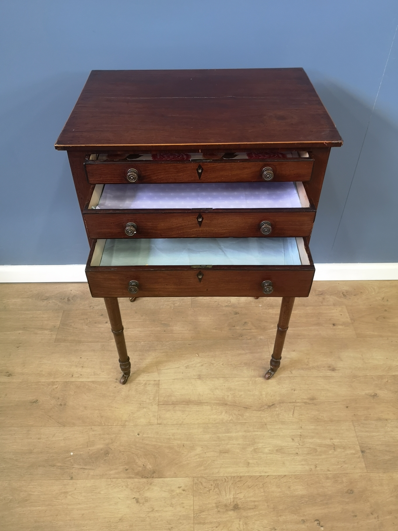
Please report the distance between the lens and the polished wooden table top. No need to be exact.
Measured from the camera, the polished wooden table top is 1.3 m away.
How long is the drawer front at [198, 223] in actual size? No need to be exact.
The actual length of the drawer front at [198, 223] is close to 0.5 m.
Find the true width of the mahogany chest of drawers. No need to be exact.
The mahogany chest of drawers measures 0.5 m across.
From the camera, how far is the middle drawer at [199, 211]? No need to be exact.
Relative to the camera, the middle drawer at [199, 211] sits at a depth of 1.2 m.
